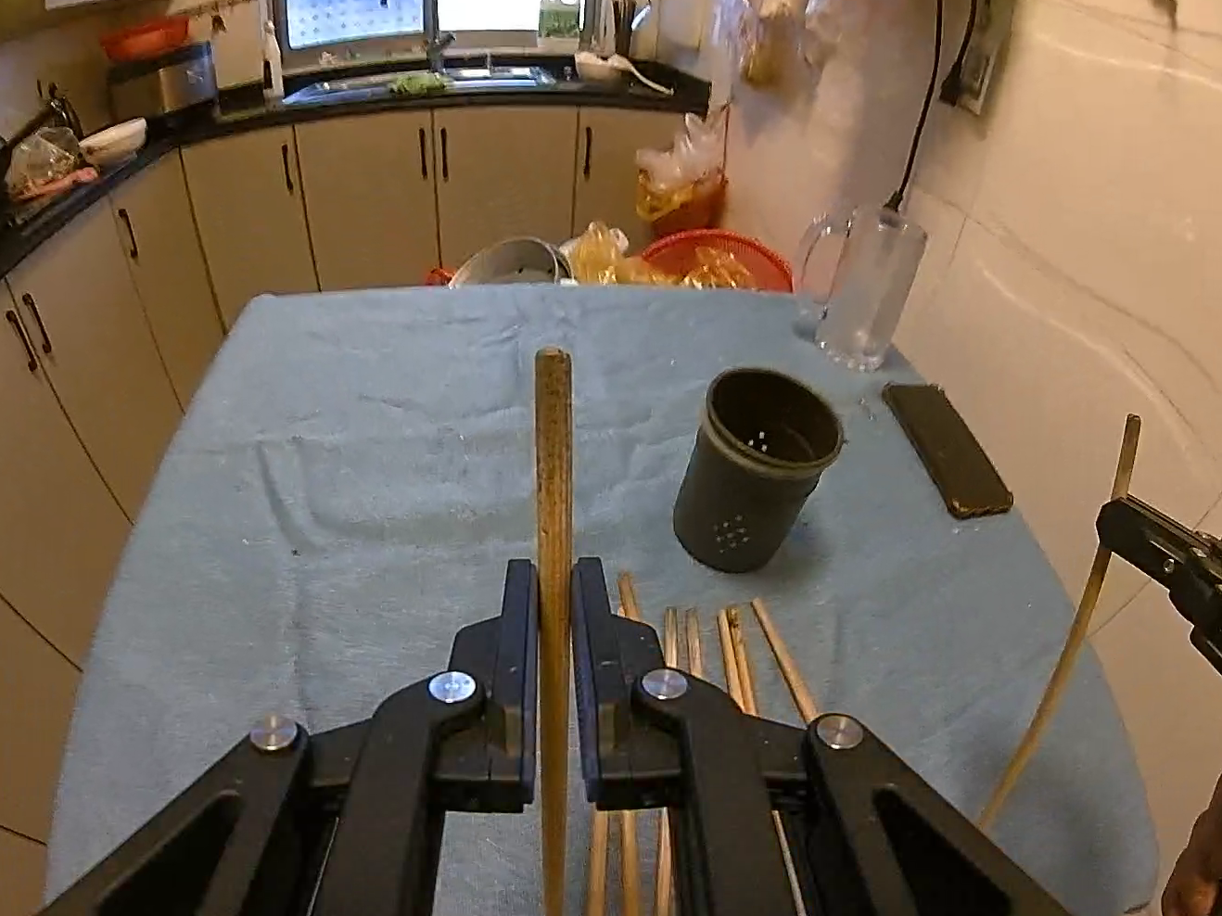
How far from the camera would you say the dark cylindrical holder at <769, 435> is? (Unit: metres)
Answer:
Roughly 0.328 metres.
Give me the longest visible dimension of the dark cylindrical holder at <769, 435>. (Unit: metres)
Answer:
Roughly 0.122 metres.
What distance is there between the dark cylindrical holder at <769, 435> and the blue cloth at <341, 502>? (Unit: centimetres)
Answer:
Roughly 27.5 centimetres.
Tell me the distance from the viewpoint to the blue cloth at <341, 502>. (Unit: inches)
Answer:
Roughly 14.0 inches.
